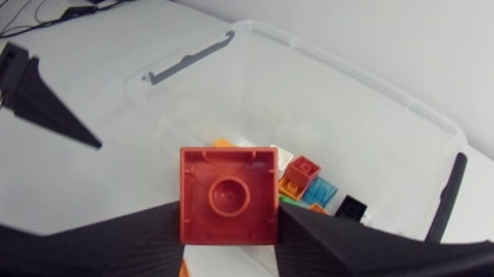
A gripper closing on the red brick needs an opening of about 31 millimeters.
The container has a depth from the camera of 297 millimeters.
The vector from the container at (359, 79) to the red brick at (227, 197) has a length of 244 millimeters.
